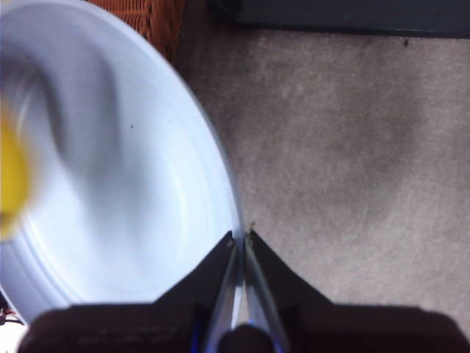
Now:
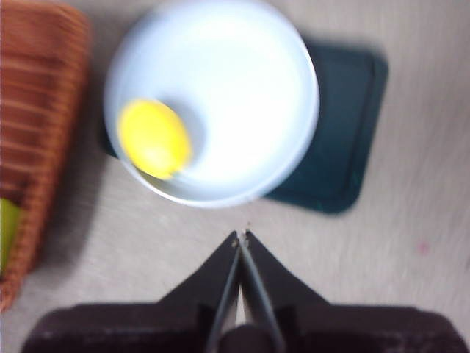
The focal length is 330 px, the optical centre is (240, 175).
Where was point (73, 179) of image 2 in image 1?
[183, 62]
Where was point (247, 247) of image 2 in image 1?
on the gripper
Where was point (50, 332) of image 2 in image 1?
on the gripper
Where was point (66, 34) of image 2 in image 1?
out of view
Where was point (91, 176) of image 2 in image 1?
[200, 54]
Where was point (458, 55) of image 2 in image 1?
out of view
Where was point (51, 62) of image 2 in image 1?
out of view
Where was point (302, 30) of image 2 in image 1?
out of view
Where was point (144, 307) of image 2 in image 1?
on the gripper
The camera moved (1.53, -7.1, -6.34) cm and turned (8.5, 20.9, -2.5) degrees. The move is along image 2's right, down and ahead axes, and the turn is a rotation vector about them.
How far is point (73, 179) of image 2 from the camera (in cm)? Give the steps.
Same point in image 1: (183, 62)
Lens distortion: small
Corrected for the turn = (183, 62) rotated by (-8.5, -20.9, 2.5) degrees = (54, 98)
Parallax in y = 98 - 179 = -81 px
Pixels from centre = 98 - 175 = -77 px
Depth = (focal length * move down - pixels from centre * move ahead) / parallax = (330 * (-7.1) - (-77) * (-6.34)) / (-81) = (-2343 - 488.18) / (-81) = -2831.18 / (-81) = 35.0 cm
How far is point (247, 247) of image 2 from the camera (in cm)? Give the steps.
Same point in image 1: it moves with the camera, so can't triangulate
Depth: about 11.2 cm
